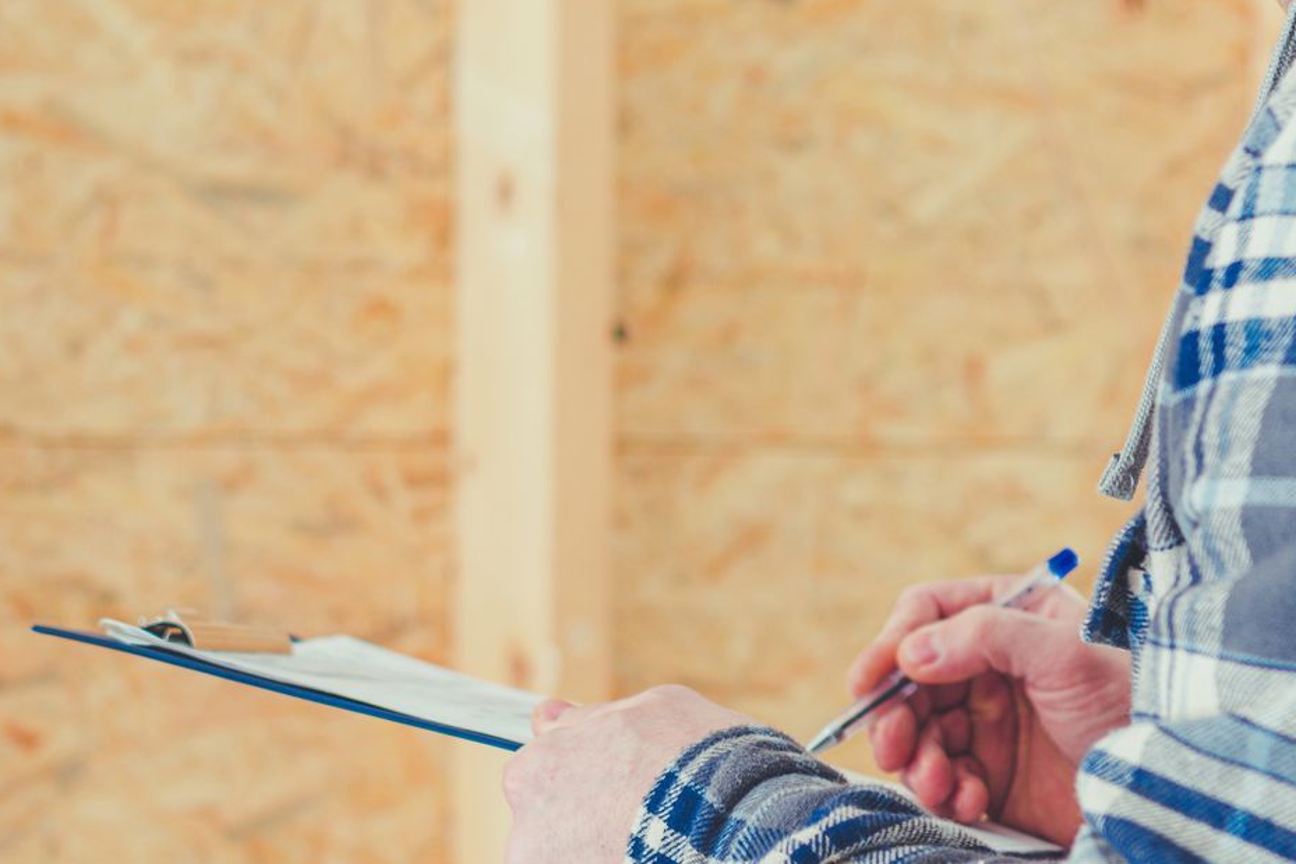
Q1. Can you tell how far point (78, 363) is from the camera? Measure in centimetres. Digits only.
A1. 182.3

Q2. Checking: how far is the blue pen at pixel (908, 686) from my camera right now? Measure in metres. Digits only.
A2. 1.220

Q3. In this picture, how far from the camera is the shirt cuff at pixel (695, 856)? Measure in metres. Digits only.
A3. 0.923

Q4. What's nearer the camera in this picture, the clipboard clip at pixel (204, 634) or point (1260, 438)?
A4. point (1260, 438)

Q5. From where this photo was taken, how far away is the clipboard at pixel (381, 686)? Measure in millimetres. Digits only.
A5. 1083

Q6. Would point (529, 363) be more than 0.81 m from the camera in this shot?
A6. yes

